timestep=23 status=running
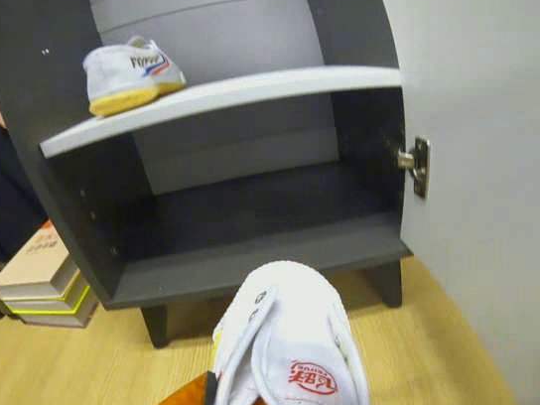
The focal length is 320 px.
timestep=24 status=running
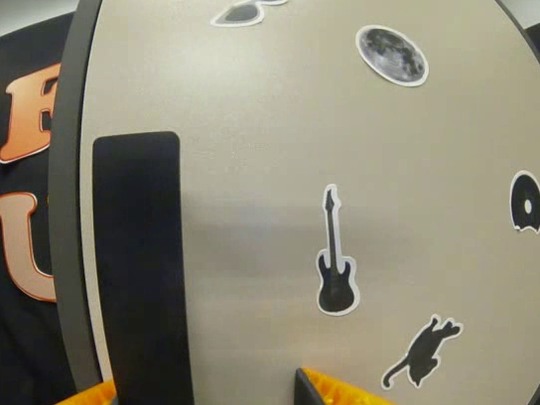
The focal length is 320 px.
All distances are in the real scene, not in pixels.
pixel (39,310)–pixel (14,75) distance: 28.8 inches
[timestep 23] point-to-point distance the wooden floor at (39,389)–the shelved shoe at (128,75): 18.8 inches
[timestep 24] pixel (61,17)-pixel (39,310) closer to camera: pixel (39,310)
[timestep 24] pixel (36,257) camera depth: 22.7 inches
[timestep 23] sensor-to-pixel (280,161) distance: 22.4 inches
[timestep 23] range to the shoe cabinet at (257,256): 13.8 inches
